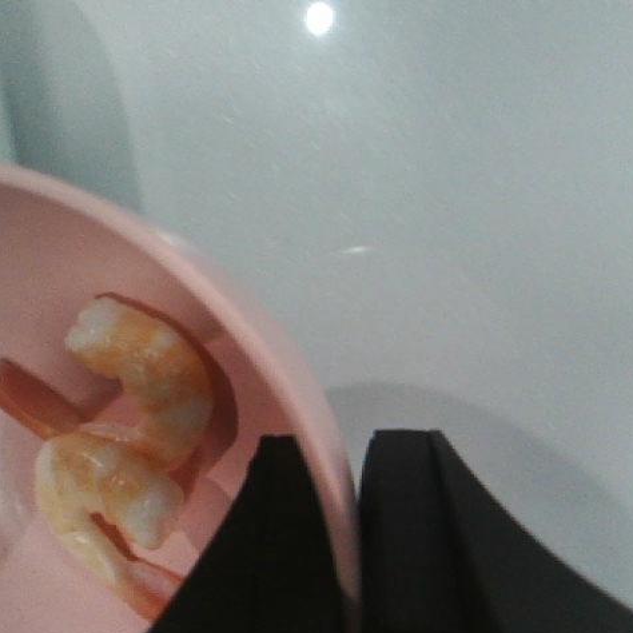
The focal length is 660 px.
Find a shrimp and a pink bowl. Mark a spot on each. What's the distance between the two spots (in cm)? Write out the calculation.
Shrimp: pixel (104, 481), depth ≈ 14.4 cm
Pink bowl: pixel (15, 246), depth ≈ 13.5 cm
Gap in the image plane ≈ 5.3 cm
Depth gap = 14.4 - 13.5 = 0.9 cm
Total distance = √(gap in the image plane² + depth gap²) = √(5.3² + 0.9²) = 5.4 cm
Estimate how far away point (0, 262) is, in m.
0.138
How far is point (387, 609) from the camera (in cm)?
7.3
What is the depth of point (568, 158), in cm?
17.0
